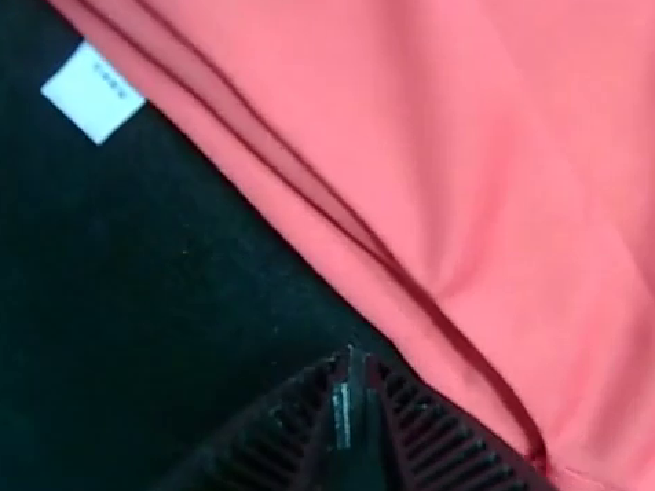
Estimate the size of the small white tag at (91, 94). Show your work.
True size ≈ 1.8 cm
Edge pixels: (62, 65), (121, 124)
Size in pixels = √((121 - 62)² + (124 - 65)²) = 83 px
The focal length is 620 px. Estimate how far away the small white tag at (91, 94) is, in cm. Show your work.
Distance from the camera = focal length · true size / size in pixels = 620 · 1.8 / 83 = 13.4 cm
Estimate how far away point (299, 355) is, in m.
0.154
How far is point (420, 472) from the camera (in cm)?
9.5
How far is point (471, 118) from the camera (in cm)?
13.9
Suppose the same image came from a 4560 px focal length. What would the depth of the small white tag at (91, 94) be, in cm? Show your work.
Distance from the camera = focal length · true size / size in pixels = 4560 · 1.8 / 83 = 98.9 cm
